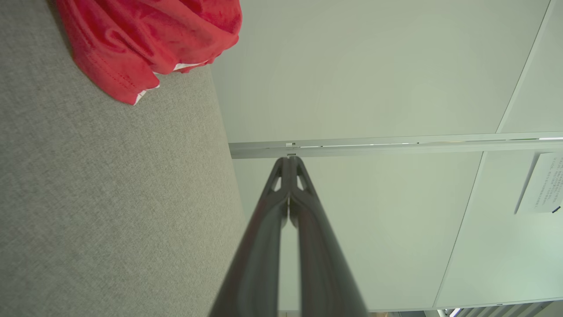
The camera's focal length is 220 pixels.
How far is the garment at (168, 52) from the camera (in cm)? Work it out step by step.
Real size: about 11.3 cm
Edges: (72, 52), (222, 52)
Apparent size = 222 - 72 = 150 px
Depth = focal length * real size / apparent size = 220 * 11.3 / 150 = 16.6 cm
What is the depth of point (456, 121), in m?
0.691
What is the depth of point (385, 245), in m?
0.990
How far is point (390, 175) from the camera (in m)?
0.822
